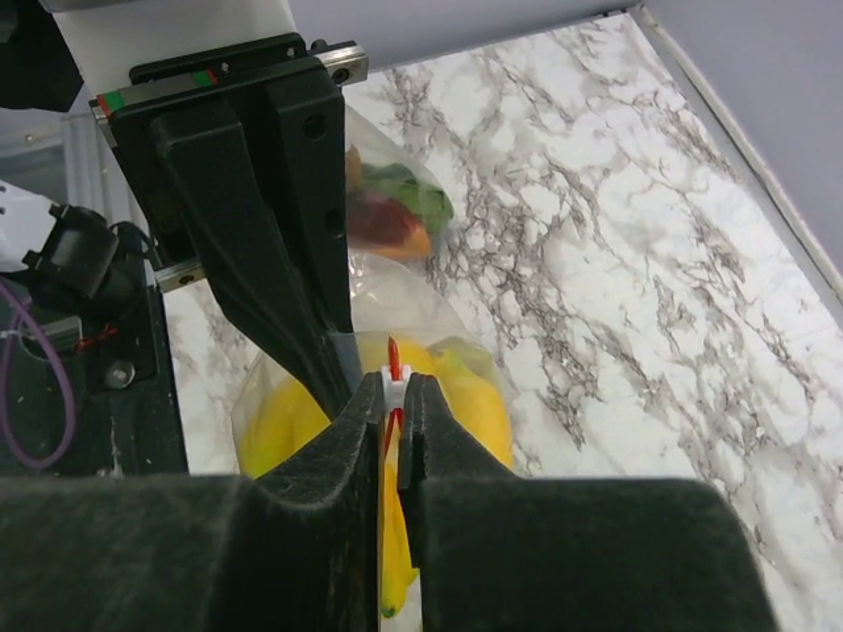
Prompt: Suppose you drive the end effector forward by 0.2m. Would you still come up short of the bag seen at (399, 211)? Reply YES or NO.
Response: YES

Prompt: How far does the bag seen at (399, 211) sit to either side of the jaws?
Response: About 13mm left, I think.

